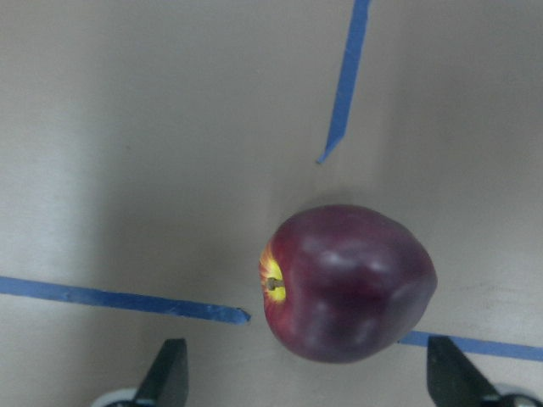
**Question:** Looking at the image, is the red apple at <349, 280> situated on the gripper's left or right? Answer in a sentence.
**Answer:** To center on the red apple at <349, 280>, the arm must translate right.

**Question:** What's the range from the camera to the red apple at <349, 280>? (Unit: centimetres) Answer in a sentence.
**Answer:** Looking through the camera, the red apple at <349, 280> is about 18.9 centimeters away.

